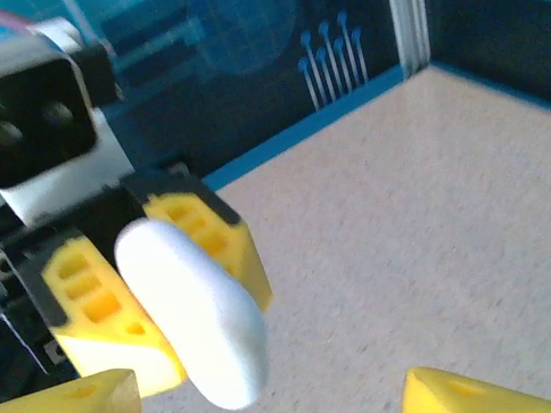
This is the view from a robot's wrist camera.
[INFO] farther of pixel (218, 395) and pixel (197, 156): Pixel (197, 156)
[INFO] farther of pixel (496, 175) and pixel (418, 15): Pixel (418, 15)
[INFO] farther of pixel (221, 46) and pixel (287, 266): Pixel (221, 46)
[INFO] pixel (533, 386) depth (from camera): 380 millimeters
[INFO] Euclidean distance pixel (418, 15) to pixel (533, 386): 651 millimeters
[INFO] distance from pixel (197, 156) to pixel (221, 46): 190 millimeters
